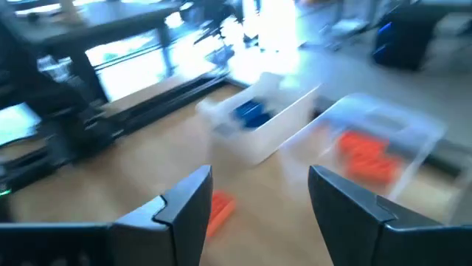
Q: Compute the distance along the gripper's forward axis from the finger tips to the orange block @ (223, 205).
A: 17.9 cm
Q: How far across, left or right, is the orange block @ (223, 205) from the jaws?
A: 3.5 cm left
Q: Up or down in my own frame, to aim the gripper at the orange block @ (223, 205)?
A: down
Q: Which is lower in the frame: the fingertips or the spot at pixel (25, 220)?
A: the spot at pixel (25, 220)
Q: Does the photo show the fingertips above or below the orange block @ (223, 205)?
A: above
